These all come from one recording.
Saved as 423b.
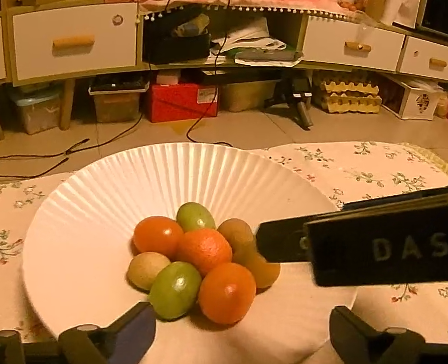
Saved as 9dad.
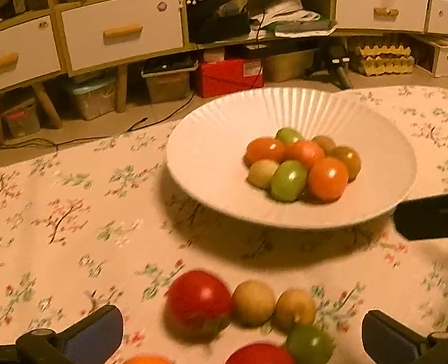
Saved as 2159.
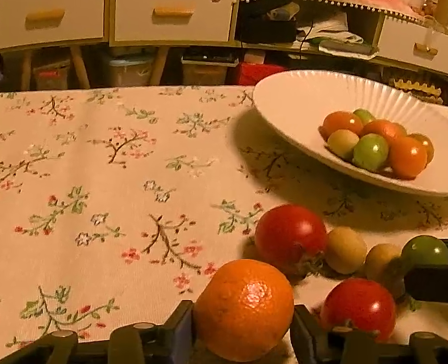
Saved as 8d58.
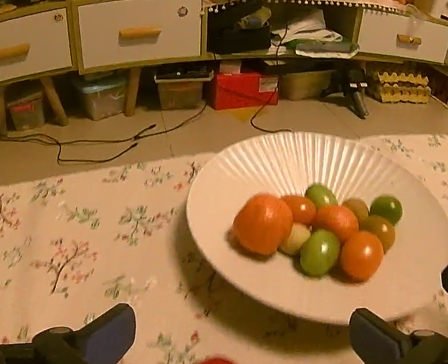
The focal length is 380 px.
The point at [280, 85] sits 130.4 cm from the camera.
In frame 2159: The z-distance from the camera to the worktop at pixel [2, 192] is 22.8 cm.
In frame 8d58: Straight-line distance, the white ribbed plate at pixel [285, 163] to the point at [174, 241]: 12.6 cm.
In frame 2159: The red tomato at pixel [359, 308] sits 15.1 cm from the camera.
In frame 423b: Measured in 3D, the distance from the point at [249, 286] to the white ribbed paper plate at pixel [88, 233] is 11.7 cm.
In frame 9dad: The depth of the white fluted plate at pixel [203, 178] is 29.3 cm.
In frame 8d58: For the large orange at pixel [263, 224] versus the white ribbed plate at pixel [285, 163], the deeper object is the white ribbed plate.
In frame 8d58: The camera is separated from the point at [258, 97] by 126.0 cm.
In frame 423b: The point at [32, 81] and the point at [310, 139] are 88.4 cm apart.
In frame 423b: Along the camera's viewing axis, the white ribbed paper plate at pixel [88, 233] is 24.2 cm out.
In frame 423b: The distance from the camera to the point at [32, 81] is 97.0 cm.
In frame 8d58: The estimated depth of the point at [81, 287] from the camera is 25.4 cm.
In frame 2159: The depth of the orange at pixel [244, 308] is 12.7 cm.
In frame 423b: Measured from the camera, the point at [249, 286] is 20.0 cm away.
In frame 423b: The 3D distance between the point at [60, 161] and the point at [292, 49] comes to 80.9 cm.
